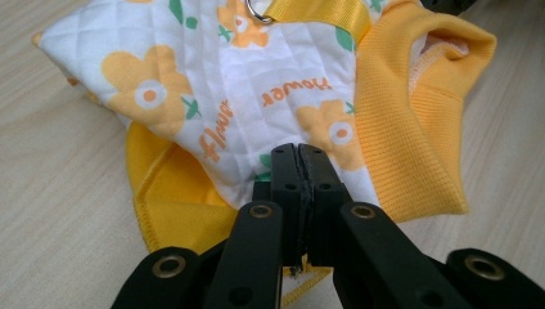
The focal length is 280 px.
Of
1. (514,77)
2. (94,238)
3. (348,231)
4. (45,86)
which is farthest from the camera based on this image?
(514,77)

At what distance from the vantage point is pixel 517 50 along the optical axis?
17.5cm

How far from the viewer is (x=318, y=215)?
0.248 ft

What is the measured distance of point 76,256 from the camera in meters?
0.105

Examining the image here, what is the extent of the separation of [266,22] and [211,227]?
0.295 ft

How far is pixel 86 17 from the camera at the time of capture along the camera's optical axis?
8.5 centimetres

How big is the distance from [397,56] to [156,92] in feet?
0.284

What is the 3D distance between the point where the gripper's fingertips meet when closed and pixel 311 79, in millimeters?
37

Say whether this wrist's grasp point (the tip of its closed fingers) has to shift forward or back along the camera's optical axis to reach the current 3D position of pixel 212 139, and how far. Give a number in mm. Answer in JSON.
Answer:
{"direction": "back", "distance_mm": 23}

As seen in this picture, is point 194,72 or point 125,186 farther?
point 125,186

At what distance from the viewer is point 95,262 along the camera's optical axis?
0.105 meters

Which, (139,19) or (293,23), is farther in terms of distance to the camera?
(293,23)

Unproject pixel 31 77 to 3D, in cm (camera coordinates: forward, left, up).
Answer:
(13.4, 11.7, 3.7)

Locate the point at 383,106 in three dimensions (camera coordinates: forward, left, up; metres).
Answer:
(0.098, -0.039, 0.017)

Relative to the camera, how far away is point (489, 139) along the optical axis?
145mm

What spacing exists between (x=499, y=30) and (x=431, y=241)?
6.24 inches

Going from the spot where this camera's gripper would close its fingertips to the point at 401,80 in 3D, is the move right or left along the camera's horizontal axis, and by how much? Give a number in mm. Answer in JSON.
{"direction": "right", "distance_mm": 38}

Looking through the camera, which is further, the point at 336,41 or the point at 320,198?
the point at 336,41

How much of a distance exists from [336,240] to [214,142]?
0.157 ft

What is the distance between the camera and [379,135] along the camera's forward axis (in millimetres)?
96

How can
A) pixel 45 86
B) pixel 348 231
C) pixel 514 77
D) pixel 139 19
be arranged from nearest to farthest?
1. pixel 348 231
2. pixel 139 19
3. pixel 45 86
4. pixel 514 77

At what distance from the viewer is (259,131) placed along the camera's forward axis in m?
0.098

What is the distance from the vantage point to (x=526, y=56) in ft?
0.572

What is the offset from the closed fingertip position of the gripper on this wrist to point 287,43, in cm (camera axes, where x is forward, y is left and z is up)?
(0.3, 0.3, 5.4)

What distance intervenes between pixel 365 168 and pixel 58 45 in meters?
0.101

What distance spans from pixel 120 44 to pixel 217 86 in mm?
32

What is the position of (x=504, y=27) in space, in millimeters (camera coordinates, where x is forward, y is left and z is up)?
(184, -154, 84)
